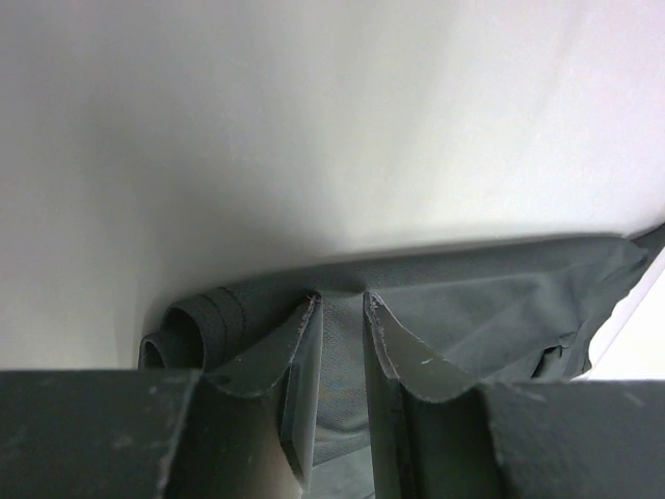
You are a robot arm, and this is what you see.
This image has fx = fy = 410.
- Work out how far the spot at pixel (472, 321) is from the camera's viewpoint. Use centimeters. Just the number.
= 23.8
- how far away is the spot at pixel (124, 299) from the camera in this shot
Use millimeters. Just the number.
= 105
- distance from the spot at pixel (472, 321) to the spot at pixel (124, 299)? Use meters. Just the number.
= 0.191
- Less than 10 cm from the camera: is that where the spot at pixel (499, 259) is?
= no
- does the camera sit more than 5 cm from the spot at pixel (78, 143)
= yes
